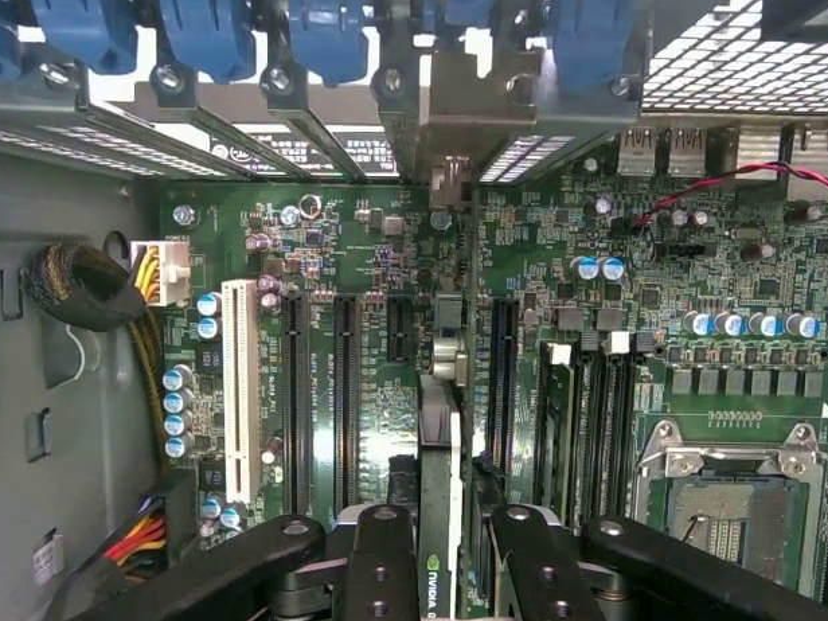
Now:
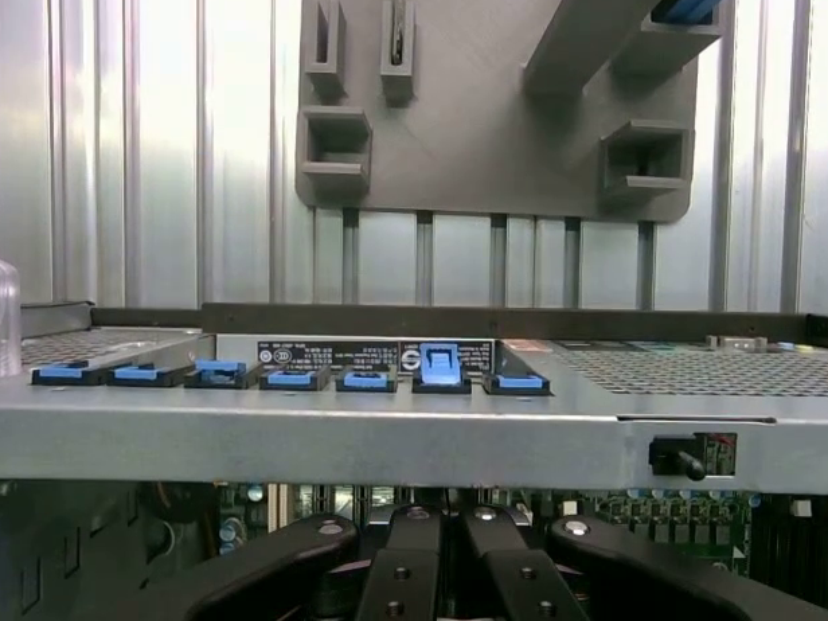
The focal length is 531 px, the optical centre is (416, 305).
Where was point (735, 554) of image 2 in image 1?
[825, 413]
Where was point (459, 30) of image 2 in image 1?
out of view
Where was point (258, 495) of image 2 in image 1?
[212, 332]
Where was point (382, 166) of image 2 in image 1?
out of view
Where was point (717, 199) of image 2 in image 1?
out of view
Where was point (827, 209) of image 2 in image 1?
out of view
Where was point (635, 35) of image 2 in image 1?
out of view
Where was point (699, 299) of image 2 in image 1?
hidden
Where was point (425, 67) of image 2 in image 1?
out of view
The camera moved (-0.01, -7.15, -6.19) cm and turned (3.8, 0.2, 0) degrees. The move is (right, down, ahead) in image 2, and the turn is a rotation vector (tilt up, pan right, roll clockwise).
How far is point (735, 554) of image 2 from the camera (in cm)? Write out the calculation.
Same point in image 1: (825, 413)
Lens distortion: small
With the camera's turn undone = (825, 413) rotated by (-3.8, -0.2, 0) degrees = (829, 450)
Parallax in y = 450 - 554 = -104 px
Pixels from centre = 450 - 305 = 145 px
Depth = (focal length * move down - pixels from centre * move ahead) / parallax = (531 * (-7.15) - 145 * (-6.19)) / (-104) = (-3796.65 - (-897.55)) / (-104) = -2899.1 / (-104) = 27.9 cm
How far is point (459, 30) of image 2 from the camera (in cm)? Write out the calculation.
Same point in image 1: out of view, so can't triangulate
Depth by eye ≈ 27.4 cm
